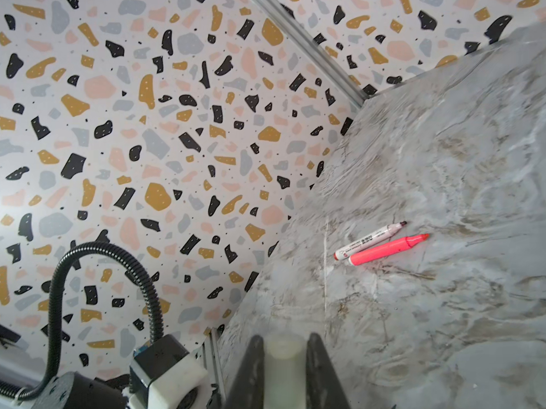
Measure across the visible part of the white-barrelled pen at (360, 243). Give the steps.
Physical size ≈ 12.2 cm
Edges: (334, 256), (405, 223)
Size in pixels = √((405 − 334)² + (256 − 223)²) = 78 px
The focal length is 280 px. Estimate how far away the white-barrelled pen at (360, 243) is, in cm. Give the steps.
Distance from the camera = focal length × physical size / size in pixels = 280 × 12.2 / 78 = 43.8 cm
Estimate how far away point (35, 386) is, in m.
0.295
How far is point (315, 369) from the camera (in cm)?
7.4
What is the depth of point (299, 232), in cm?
64.0
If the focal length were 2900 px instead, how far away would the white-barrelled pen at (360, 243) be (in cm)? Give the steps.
Distance from the camera = focal length × physical size / size in pixels = 2900 × 12.2 / 78 = 453.6 cm
